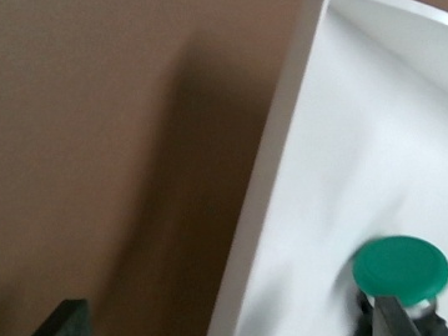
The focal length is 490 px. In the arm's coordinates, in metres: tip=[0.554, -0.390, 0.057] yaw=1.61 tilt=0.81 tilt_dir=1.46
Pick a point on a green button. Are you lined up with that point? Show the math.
Green button: at (406, 269)
Going straight down, the gripper lands at: (124, 246)
Offset right in the picture ~ 0.079 m
Offset up in the picture ~ -0.008 m
Picture right, in the arm's axes = (cos(yaw), sin(yaw)) = (cos(1.61), sin(1.61)) = (-0.039, 0.999)
Picture up, in the arm's axes = (-sin(yaw), cos(yaw)) = (-0.999, -0.039)
Move = offset right * picture right + offset up * picture up = 0.079 * (-0.039, 0.999) + (-0.008) * (-0.999, -0.039) = (0.005, 0.079) m
Goal = tip + move = (0.554, -0.390) + (0.005, 0.079) = (0.559, -0.311) m
Distance to move = sqrt(0.005**2 + 0.079**2) = 0.079 m
Lined up (within 0.02 m)? 0.079 >= 0.02, so no
